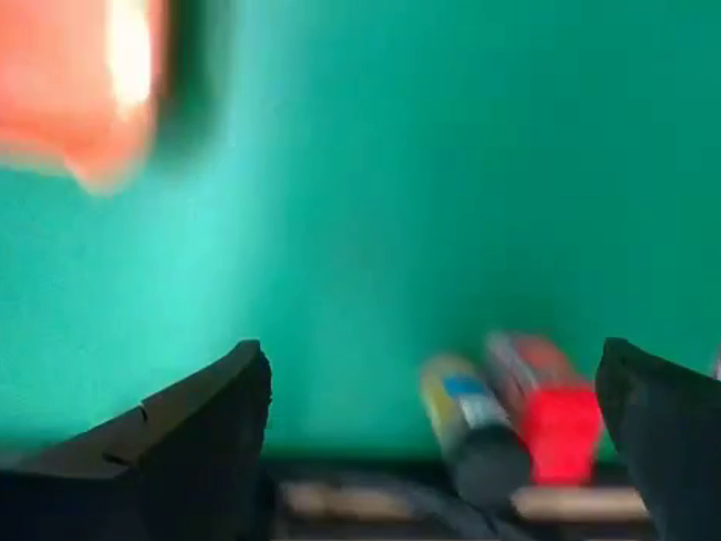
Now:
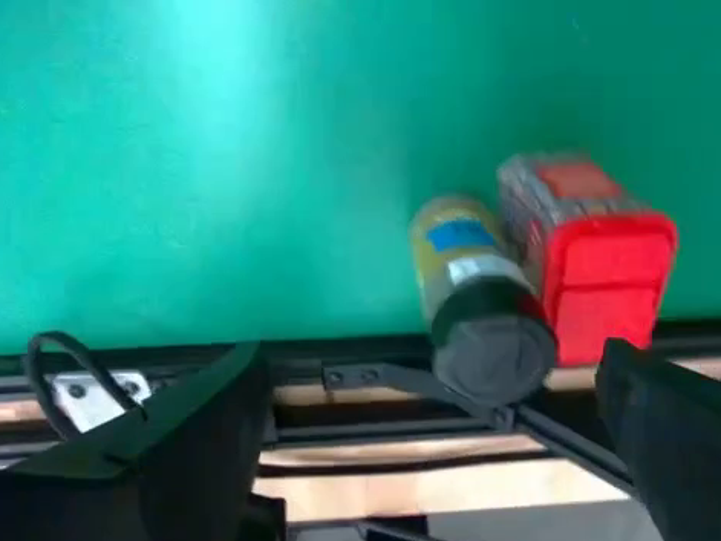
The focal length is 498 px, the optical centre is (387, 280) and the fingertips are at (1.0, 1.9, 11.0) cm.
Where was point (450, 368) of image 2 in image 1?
[463, 480]
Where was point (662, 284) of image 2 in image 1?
[599, 433]
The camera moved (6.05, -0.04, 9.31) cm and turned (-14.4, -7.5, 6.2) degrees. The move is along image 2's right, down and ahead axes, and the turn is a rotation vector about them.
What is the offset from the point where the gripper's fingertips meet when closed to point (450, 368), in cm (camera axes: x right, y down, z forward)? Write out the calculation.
Same point in image 1: (463, 480)
Lens distortion: small
Corrected for the turn = (463, 480) rotated by (14.4, 7.5, -6.2) degrees = (539, 337)
Parallax in x = 539 - 450 = 89 px
Pixels from centre = 539 - 387 = 152 px
Depth = (focal length * move right - pixels from centre * move ahead) / parallax = (498 * 6.05 - 152 * 9.31) / 89 = (3012.9 - 1415.12) / 89 = 1597.78 / 89 = 18.0 cm
Right of the camera = (x - centre x) * depth / focal length = (450 - 387) * 18.0 / 498 = 2.3 cm
Down from the camera = (y - centre y) * depth / focal length = (368 - 280) * 18.0 / 498 = 3.2 cm
Offset = (right, down, depth) - fingertips = (2.3, 3.2, 18.0) - (1.0, 1.9, 11.0) = (1.3, 1.3, 7.0) cm
Between the fingers? no
